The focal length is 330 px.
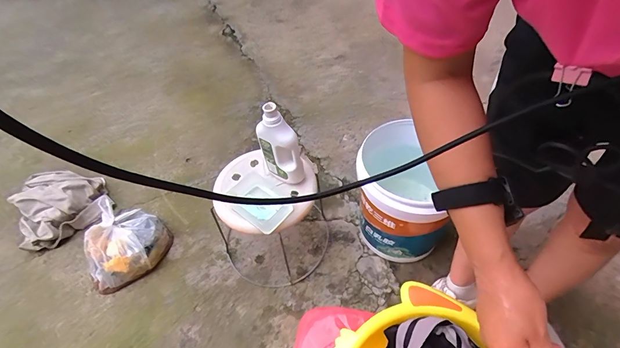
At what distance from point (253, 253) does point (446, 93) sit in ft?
2.977

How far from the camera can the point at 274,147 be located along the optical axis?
790mm

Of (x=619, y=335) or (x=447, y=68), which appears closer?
(x=447, y=68)

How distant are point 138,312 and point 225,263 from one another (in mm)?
286

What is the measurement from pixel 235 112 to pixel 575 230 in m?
1.324

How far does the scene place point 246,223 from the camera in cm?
88.7

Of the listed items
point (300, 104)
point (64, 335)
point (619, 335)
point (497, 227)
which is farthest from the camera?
point (300, 104)

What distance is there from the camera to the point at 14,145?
1396 mm

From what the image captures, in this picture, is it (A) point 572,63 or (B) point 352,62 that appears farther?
(B) point 352,62

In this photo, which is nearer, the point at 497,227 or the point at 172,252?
the point at 497,227

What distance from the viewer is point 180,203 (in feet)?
4.167

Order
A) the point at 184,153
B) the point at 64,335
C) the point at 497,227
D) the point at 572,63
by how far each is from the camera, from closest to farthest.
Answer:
the point at 572,63, the point at 497,227, the point at 64,335, the point at 184,153

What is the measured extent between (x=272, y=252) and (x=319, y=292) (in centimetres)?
20.6

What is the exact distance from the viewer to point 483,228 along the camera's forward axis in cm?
32.9

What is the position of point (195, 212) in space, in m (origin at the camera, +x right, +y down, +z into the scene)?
(-0.430, 0.145, 1.255)

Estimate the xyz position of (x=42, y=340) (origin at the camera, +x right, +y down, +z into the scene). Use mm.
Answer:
(-775, 484, 971)

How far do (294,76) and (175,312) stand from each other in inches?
48.31

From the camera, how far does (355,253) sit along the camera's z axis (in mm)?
1087

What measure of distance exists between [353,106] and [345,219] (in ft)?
1.954

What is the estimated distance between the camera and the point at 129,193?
4.321ft

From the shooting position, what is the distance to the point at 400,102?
1.452m

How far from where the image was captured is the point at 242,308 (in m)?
1.004

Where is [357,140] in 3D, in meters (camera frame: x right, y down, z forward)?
(0.197, -0.139, 1.397)
